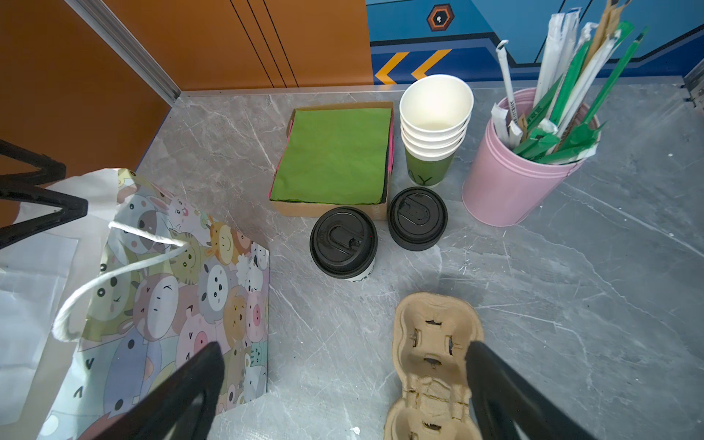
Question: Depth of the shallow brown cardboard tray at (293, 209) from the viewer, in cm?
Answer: approximately 44.8cm

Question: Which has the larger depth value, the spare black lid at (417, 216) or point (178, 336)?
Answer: the spare black lid at (417, 216)

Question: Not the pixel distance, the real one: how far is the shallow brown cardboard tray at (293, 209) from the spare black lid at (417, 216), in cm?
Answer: approximately 21.7cm

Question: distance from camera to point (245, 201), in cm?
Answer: approximately 51.7cm

